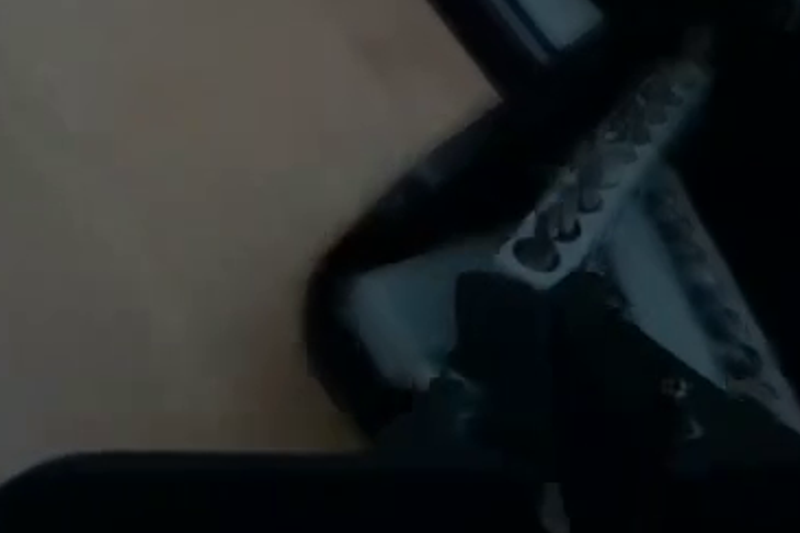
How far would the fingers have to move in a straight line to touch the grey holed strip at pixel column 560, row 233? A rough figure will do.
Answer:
2 centimeters
